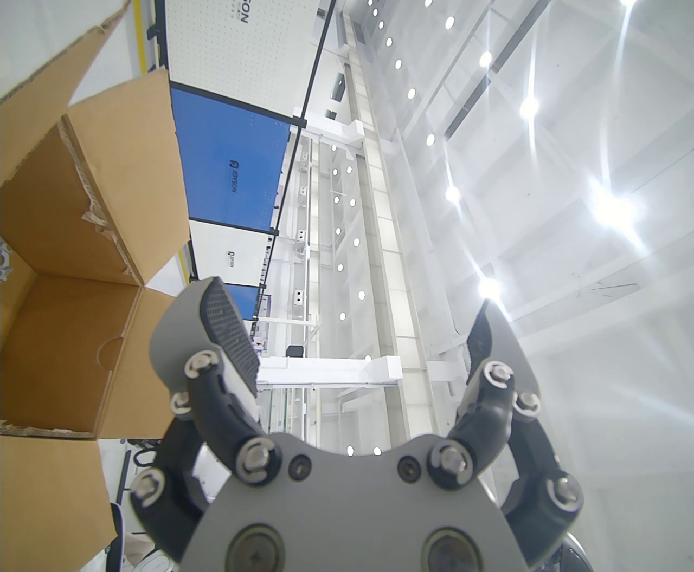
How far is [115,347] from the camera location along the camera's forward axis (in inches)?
14.40

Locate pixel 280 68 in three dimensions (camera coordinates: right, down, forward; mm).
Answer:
(-536, -1574, 1803)

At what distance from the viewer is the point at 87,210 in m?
0.269

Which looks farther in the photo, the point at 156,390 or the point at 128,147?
the point at 156,390

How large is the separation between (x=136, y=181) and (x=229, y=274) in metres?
3.938

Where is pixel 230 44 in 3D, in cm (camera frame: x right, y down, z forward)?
(-84.5, -163.6, 164.8)

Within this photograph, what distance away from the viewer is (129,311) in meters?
0.392

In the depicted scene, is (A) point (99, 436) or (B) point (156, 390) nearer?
(A) point (99, 436)

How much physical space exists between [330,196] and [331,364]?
5.461m

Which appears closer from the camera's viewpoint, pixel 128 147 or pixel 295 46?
pixel 128 147

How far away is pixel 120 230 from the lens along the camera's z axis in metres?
0.309

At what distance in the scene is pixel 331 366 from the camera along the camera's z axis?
18.764 ft

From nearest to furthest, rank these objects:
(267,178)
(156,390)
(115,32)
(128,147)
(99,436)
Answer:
(128,147) < (99,436) < (156,390) < (115,32) < (267,178)

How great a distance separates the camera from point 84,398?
0.322m

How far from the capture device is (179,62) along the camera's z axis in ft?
5.582

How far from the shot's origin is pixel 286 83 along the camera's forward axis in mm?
1889

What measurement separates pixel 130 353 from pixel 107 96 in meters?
0.340

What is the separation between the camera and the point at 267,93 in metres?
1.931

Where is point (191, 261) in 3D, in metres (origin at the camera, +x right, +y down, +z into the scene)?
(-2.316, -0.343, 3.624)

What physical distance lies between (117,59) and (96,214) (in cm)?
198.3

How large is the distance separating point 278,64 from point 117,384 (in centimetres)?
225.5

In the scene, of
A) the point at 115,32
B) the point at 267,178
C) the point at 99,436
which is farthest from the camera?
the point at 267,178

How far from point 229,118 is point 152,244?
2207 mm
